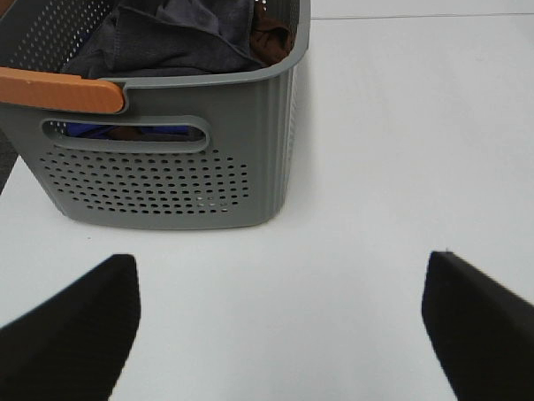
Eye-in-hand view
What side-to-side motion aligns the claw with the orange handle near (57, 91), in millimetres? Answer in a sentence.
The lateral move that lines the hand up with the orange handle near (57, 91) is 140 millimetres to the left.
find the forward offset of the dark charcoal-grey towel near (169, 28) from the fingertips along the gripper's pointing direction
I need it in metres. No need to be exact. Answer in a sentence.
Measured along the approach axis, the fingertips are short of the dark charcoal-grey towel near (169, 28) by 0.37 metres.
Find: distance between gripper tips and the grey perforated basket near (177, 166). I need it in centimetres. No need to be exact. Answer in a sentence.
From the fingertips, the distance to the grey perforated basket near (177, 166) comes to 25 centimetres.
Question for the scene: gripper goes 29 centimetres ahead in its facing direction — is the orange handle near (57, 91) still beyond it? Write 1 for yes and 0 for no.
0
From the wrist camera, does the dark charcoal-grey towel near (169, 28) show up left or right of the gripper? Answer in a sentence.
Compared with the jaws, the dark charcoal-grey towel near (169, 28) is off to the left.
